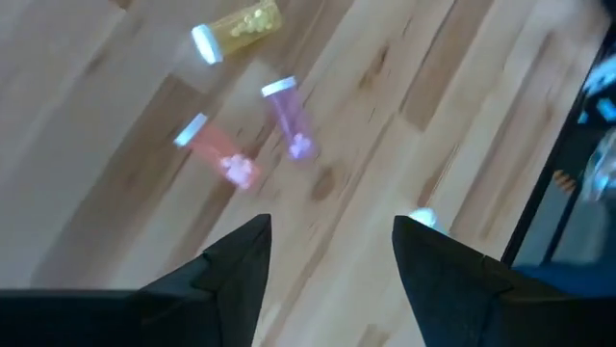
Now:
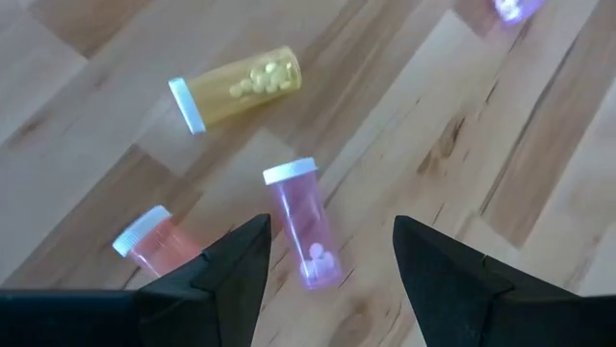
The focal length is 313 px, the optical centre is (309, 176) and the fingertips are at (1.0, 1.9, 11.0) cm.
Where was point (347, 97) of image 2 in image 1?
[310, 34]
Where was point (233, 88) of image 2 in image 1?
[233, 30]
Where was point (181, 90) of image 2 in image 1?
[205, 33]
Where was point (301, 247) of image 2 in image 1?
[290, 136]
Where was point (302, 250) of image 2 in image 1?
[290, 138]
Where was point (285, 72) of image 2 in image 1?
[269, 17]
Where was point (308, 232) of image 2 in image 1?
[293, 127]
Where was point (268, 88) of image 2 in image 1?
[257, 29]
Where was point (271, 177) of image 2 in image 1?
[267, 91]
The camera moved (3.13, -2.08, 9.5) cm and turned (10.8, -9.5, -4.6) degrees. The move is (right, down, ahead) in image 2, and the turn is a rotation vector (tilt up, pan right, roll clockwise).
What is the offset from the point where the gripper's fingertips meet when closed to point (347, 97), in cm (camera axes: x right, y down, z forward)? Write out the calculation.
Same point in image 1: (310, 34)
Lens distortion: small
With the camera's turn undone = (310, 34) rotated by (-10.8, 9.5, 4.6) degrees = (369, 101)
Disparity in x = 369 - 347 = 22 px
Pixels from centre = 369 - 309 = 60 px
Depth = (focal length * move right - pixels from centre * move ahead) / disparity = (313 * 3.13 - 60 * 9.5) / 22 = (979.69 - 570) / 22 = 409.69 / 22 = 18.6 cm
Right of the camera = (x - centre x) * depth / focal length = (347 - 309) * 18.6 / 313 = 2.3 cm
Down from the camera = (y - centre y) * depth / focal length = (97 - 176) * 18.6 / 313 = -4.7 cm
From the fingertips = (right, down, depth) - fingertips = (2.3, -4.7, 18.6) - (1.0, 1.9, 11.0) = (1.3, -6.6, 7.6) cm
Would closing now pinch that exact spot? no
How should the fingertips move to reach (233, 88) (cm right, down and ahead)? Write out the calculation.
Same point in image 1: (233, 30)
Lens distortion: small
With the camera's turn undone = (233, 30) rotated by (-10.8, 9.5, 4.6) degrees = (298, 96)
Disparity in x = 298 - 233 = 65 px
Pixels from centre = 298 - 309 = -11 px
Depth = (focal length * move right - pixels from centre * move ahead) / disparity = (313 * 3.13 - (-11) * 9.5) / 65 = (979.69 - (-104.5)) / 65 = 1084.19 / 65 = 16.7 cm
Right of the camera = (x - centre x) * depth / focal length = (233 - 309) * 16.7 / 313 = -4.1 cm
Down from the camera = (y - centre y) * depth / focal length = (88 - 176) * 16.7 / 313 = -4.7 cm
From the fingertips = (right, down, depth) - fingertips = (-4.1, -4.7, 16.7) - (1.0, 1.9, 11.0) = (-5.1, -6.6, 5.7) cm
Would closing now pinch that exact spot? no
